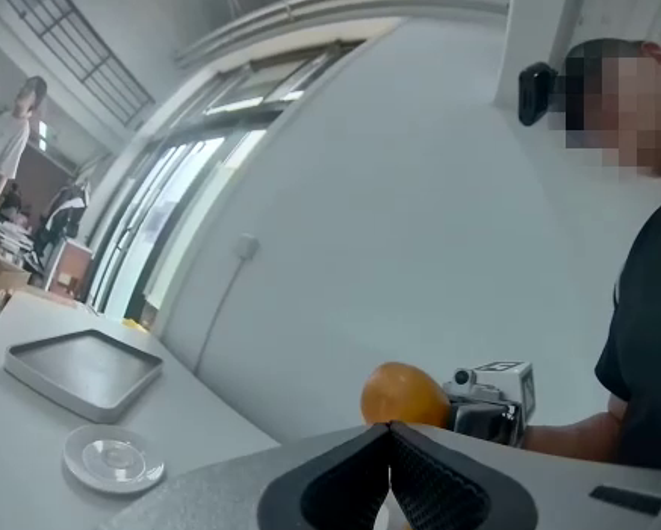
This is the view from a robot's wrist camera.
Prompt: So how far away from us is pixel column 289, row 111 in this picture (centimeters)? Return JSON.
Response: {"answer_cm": 143.2}

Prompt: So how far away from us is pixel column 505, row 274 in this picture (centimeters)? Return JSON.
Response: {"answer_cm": 62.3}

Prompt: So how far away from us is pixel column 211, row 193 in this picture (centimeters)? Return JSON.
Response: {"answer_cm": 198.5}

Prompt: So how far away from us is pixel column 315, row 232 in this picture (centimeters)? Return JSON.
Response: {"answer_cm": 94.4}

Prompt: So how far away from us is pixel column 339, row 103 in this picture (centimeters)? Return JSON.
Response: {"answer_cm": 134.6}

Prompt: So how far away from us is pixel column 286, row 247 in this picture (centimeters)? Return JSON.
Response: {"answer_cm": 96.0}

